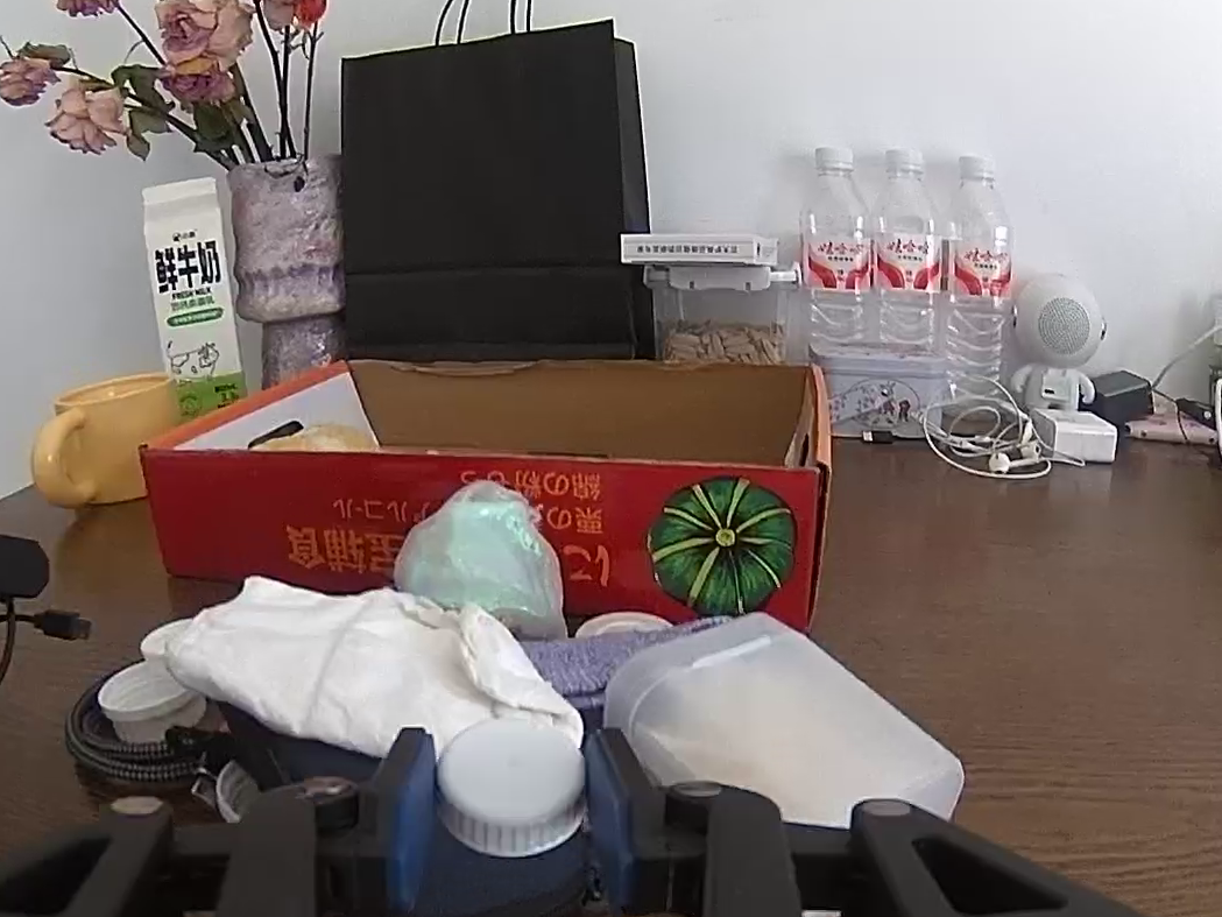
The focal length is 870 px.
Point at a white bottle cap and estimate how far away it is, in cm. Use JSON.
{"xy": [511, 780], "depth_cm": 12.4}
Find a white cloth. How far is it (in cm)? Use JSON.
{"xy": [364, 669], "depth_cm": 22.7}
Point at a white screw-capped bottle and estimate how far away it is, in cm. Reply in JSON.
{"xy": [835, 238], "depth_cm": 64.1}
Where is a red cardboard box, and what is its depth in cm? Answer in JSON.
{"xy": [673, 485], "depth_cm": 32.8}
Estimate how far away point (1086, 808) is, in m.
0.22
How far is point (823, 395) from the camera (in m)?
0.42
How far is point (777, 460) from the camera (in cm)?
53.1
